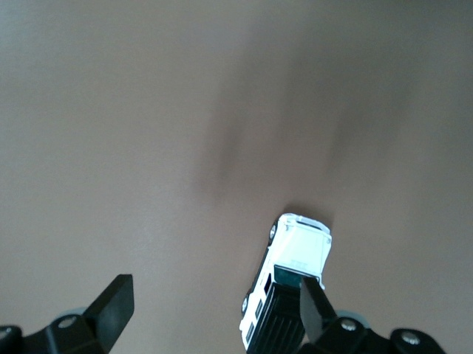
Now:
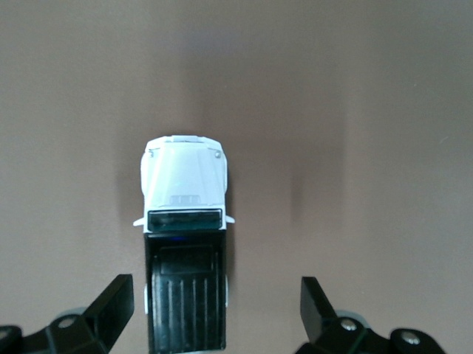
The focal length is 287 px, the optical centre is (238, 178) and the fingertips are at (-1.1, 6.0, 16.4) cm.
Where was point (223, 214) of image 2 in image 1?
[320, 281]
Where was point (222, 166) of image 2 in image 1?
[328, 248]
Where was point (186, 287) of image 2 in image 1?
[285, 323]
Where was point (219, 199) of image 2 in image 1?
[319, 270]
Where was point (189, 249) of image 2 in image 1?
[295, 300]
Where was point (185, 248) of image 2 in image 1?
[292, 299]
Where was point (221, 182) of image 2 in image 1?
[323, 259]
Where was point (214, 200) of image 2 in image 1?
[316, 270]
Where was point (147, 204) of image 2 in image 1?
[274, 259]
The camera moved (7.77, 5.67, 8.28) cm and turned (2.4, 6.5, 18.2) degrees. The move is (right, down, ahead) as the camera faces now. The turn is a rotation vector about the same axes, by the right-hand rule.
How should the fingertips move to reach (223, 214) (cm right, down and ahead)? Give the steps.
Match in image 1: (320, 281)
Lens distortion: small
Corrected for the turn = (320, 281) rotated by (-2.4, -6.5, -18.2) degrees = (316, 266)
Disparity in x = 316 - 223 = 93 px
Pixels from centre = 316 - 238 = 78 px
Depth = (focal length · move right - pixels from centre · move ahead) / disparity = (287 · 7.77 - 78 · 8.28) / 93 = (2229.99 - 645.84) / 93 = 1584.15 / 93 = 17.0 cm
Right of the camera = (x - centre x) · depth / focal length = (223 - 238) · 17.0 / 287 = -0.9 cm
Down from the camera = (y - centre y) · depth / focal length = (214 - 178) · 17.0 / 287 = 2.1 cm
Offset = (right, down, depth) - fingertips = (-0.9, 2.1, 17.0) - (-1.1, 6.0, 16.4) = (0.2, -3.9, 0.6) cm
Between the fingers? no
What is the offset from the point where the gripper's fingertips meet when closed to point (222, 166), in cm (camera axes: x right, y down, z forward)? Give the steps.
Match in image 1: (328, 248)
Lens distortion: small
Corrected for the turn = (328, 248) rotated by (-2.4, -6.5, -18.2) degrees = (313, 232)
Disparity in x = 313 - 222 = 91 px
Pixels from centre = 313 - 238 = 75 px
Depth = (focal length · move right - pixels from centre · move ahead) / disparity = (287 · 7.77 - 75 · 8.28) / 91 = (2229.99 - 621) / 91 = 1608.99 / 91 = 17.7 cm
Right of the camera = (x - centre x) · depth / focal length = (222 - 238) · 17.7 / 287 = -1.0 cm
Down from the camera = (y - centre y) · depth / focal length = (166 - 178) · 17.7 / 287 = -0.7 cm
Offset = (right, down, depth) - fingertips = (-1.0, -0.7, 17.7) - (-1.1, 6.0, 16.4) = (0.1, -6.7, 1.3) cm
Between the fingers? no
